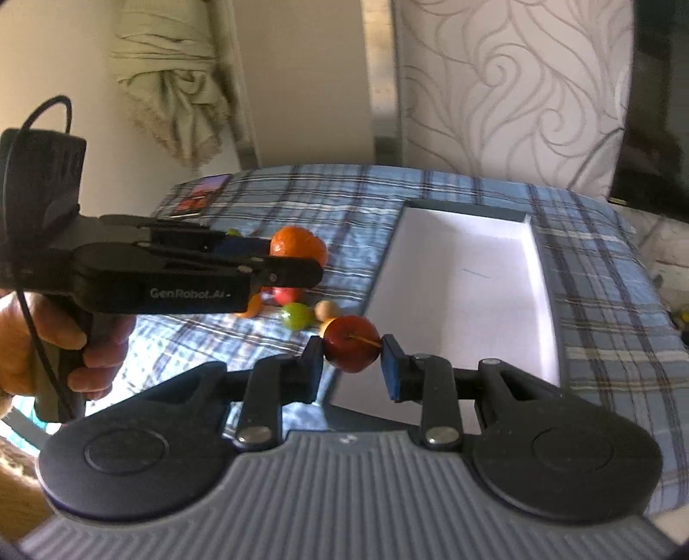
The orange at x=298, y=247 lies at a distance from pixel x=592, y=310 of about 32 cm.
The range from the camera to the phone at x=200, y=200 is 56 cm.
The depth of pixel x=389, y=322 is 30 cm.
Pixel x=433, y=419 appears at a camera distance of 6 cm.
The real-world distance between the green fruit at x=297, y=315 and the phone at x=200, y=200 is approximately 39 cm.
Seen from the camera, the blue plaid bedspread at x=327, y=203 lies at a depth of 50 cm.
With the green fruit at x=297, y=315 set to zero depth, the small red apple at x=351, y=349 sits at -18 cm.
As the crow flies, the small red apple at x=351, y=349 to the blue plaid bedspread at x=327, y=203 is 40 cm.
